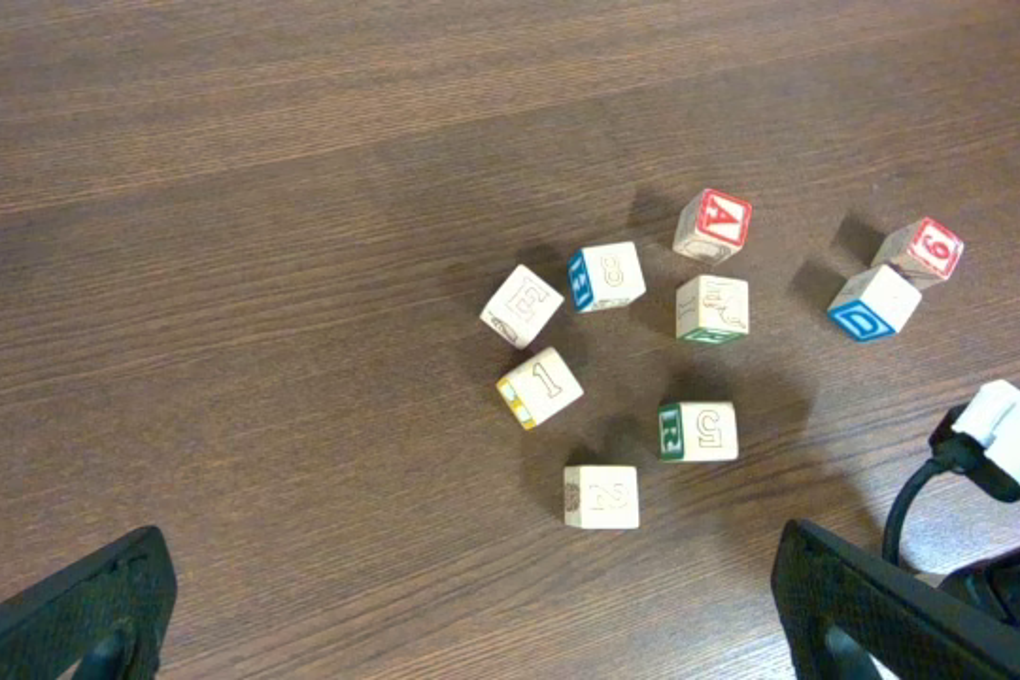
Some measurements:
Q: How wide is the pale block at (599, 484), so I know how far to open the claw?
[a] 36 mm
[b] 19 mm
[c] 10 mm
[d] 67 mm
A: a
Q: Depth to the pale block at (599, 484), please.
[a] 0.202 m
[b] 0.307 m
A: b
